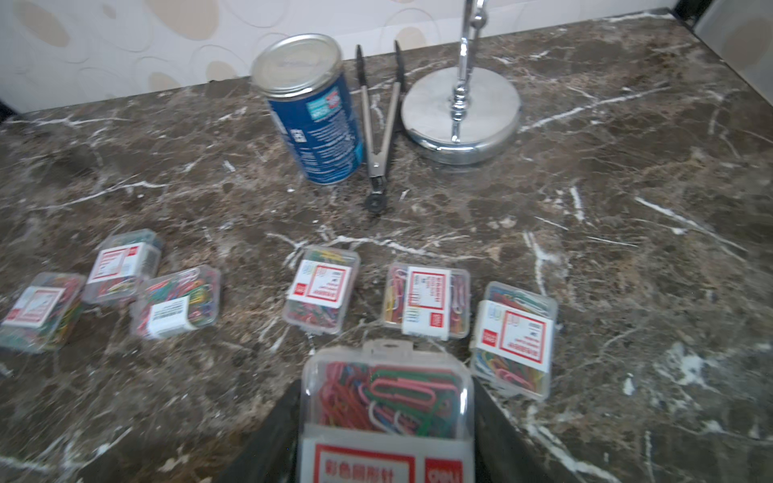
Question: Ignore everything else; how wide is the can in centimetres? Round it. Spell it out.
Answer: eight centimetres

